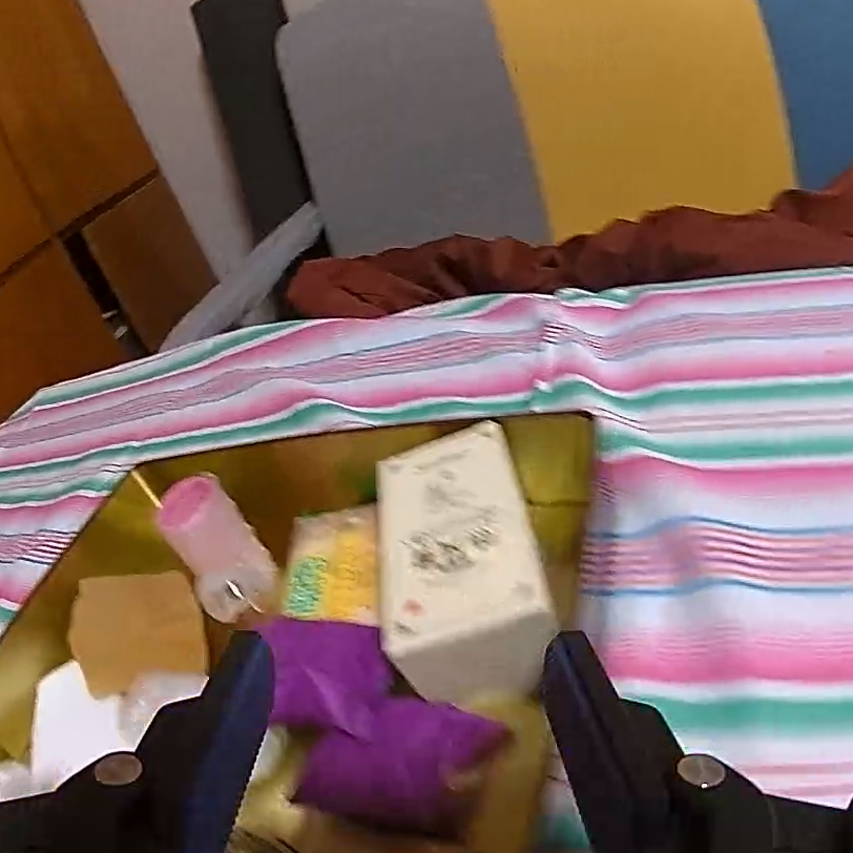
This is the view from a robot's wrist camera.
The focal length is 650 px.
camera-nearest of the gold tray and the dark red cloth = the gold tray
distance from camera to the purple packet = 18.9 cm
the pink tube depth estimate = 27.8 cm
the cream box width = 5.5 cm
